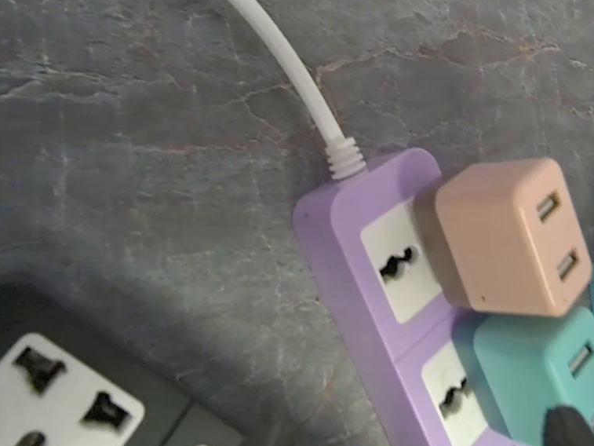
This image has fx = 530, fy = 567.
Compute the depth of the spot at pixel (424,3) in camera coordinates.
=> 22.8 centimetres.
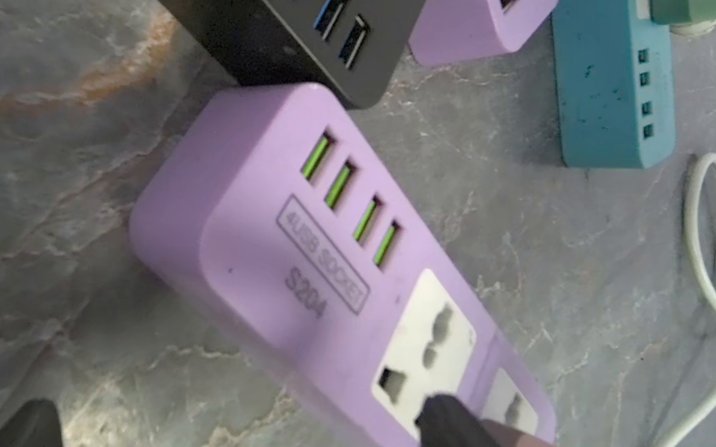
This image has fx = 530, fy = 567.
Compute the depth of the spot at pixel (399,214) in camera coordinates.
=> 14.0 centimetres.
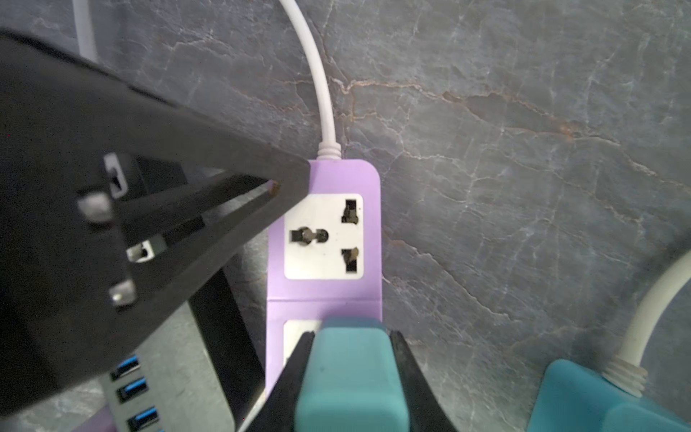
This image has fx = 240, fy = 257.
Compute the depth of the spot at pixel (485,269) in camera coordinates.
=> 13.1 centimetres.
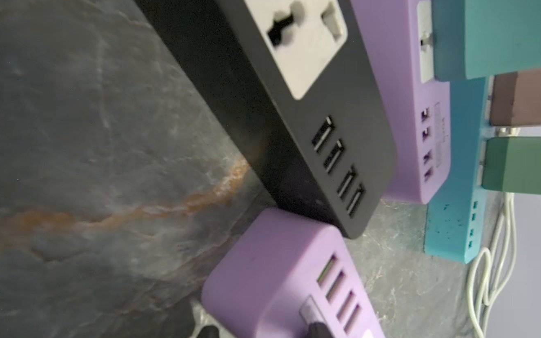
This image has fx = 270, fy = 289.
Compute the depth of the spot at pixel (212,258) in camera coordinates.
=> 10.2 centimetres.
